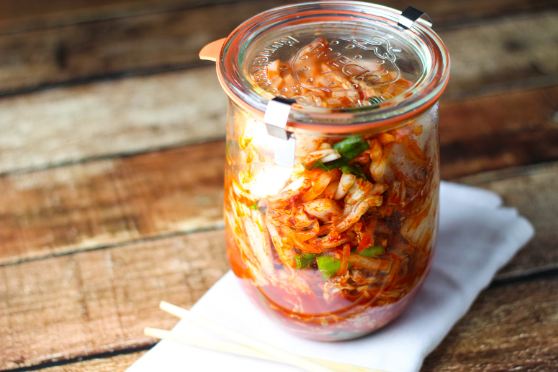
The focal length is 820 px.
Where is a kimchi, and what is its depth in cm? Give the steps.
Location: (334, 210)
Endpoints: (322, 339), (344, 76)
Size in the image = sqrt((344 - 322)^2 + (339 - 76)^2) = 264 px
Actual size: about 12.2 cm
Distance from the camera = focal length * actual size / size in the image = 820 * 12.2 / 264 = 37.9 cm
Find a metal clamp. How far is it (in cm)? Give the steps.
Location: (280, 131)
Endpoints: (275, 97), (287, 167)
Size in the image = sqrt((287 - 275)^2 + (167 - 97)^2) = 71 px
Actual size: about 3.0 cm
Distance from the camera = focal length * actual size / size in the image = 820 * 3.0 / 71 = 34.6 cm
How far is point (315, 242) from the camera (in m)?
0.37
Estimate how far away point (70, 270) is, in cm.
49.4
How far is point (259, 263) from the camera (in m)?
0.40
